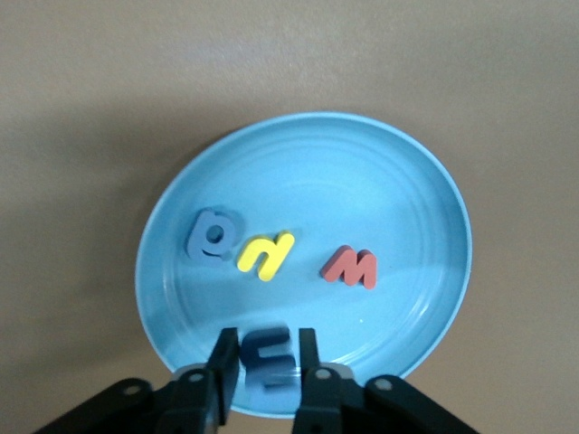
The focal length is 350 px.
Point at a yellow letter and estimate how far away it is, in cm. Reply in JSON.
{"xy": [270, 258], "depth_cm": 20.6}
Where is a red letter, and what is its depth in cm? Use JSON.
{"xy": [351, 266], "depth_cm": 21.8}
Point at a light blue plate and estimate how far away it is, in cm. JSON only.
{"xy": [388, 199], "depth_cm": 21.3}
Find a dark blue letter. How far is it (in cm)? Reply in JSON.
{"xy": [269, 358], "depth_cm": 15.5}
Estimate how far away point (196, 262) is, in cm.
20.6
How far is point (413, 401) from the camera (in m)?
0.100
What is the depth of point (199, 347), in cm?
21.6
